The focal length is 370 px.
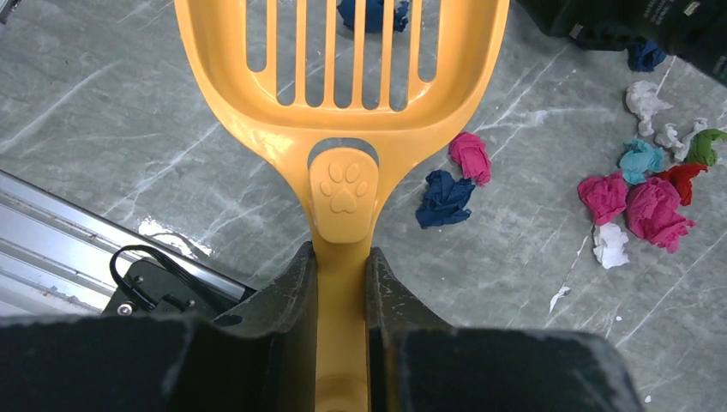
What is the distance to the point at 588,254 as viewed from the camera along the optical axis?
0.379m

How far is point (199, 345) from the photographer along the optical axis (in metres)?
0.039

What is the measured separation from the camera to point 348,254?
129 millimetres

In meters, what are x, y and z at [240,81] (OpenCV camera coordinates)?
(-0.048, -0.050, 0.144)

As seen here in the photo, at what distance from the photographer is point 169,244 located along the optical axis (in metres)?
0.282

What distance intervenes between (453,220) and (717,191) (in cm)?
33.7

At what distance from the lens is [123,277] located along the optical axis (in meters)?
0.268

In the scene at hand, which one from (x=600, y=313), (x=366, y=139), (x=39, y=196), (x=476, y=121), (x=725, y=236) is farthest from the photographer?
(x=725, y=236)

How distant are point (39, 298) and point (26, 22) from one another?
0.192 m

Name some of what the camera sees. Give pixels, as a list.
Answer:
- orange scoop (343, 112)

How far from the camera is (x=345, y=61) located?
0.311 m

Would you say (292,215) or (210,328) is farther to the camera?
(292,215)

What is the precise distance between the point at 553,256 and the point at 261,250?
0.282 m

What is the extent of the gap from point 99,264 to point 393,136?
258 millimetres

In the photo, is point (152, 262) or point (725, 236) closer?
point (152, 262)

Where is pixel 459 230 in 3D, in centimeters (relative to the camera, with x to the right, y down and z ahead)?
(8.9, 2.0, 34.1)

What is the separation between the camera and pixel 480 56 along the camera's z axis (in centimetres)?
12.7

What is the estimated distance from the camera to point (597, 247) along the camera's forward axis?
37.1cm
